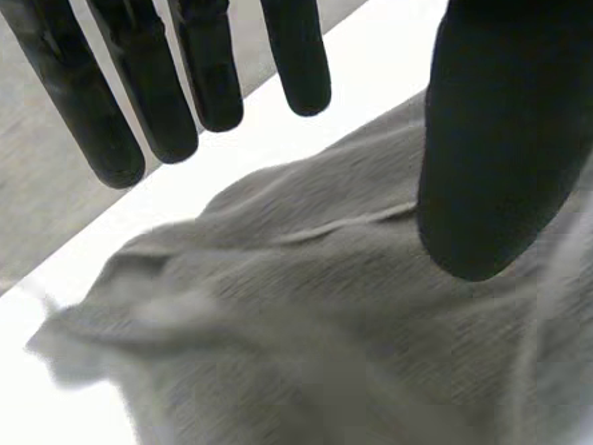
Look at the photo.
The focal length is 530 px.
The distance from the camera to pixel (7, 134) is 58.9 centimetres.
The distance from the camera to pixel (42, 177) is 61.6 centimetres.
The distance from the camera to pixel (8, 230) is 60.8 centimetres.
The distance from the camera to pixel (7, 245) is 61.0 centimetres.
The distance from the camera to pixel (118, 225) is 59.4 centimetres.
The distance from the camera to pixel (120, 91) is 64.4 centimetres.
